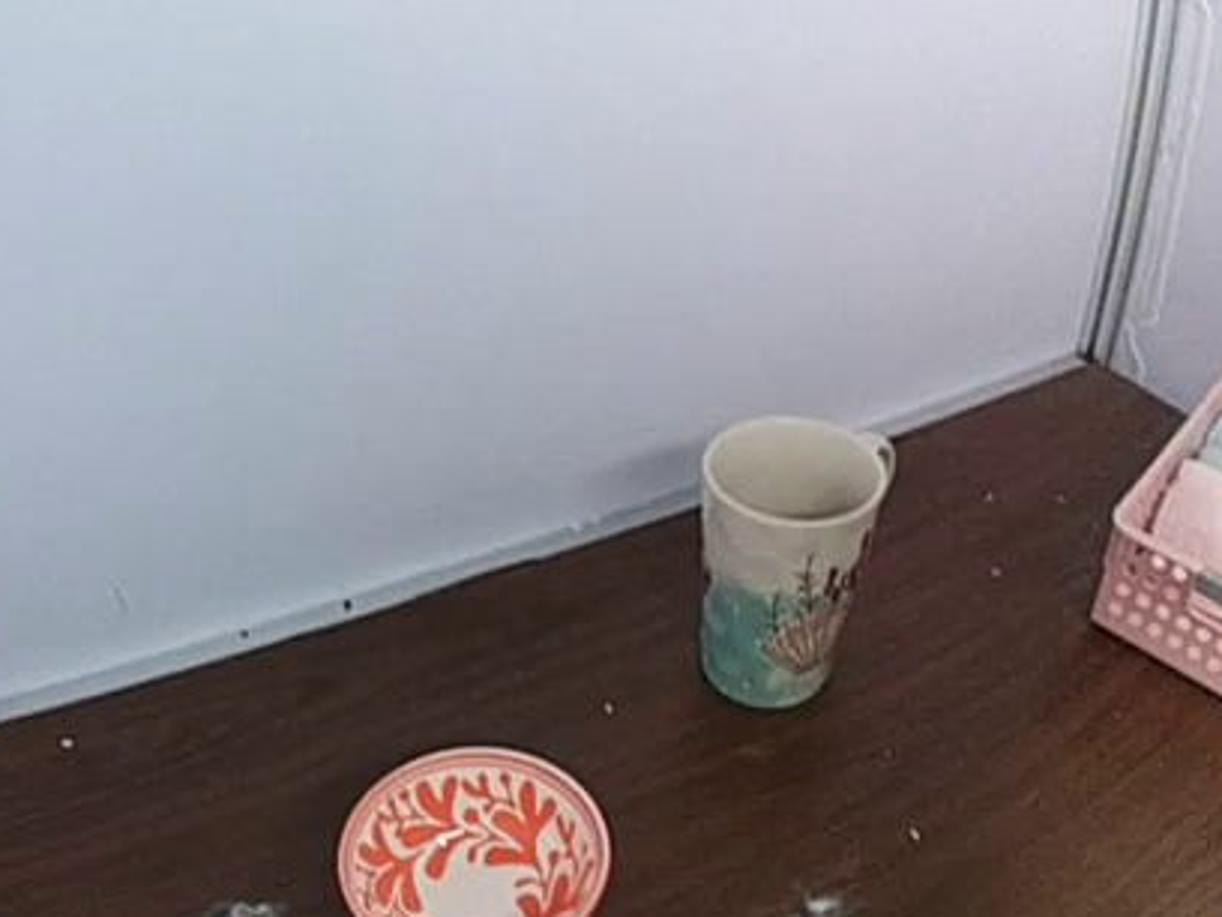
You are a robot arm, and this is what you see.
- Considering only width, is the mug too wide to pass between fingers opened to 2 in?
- Yep
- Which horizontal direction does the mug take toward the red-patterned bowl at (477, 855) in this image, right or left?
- Left
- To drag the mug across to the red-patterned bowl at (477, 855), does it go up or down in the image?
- Down
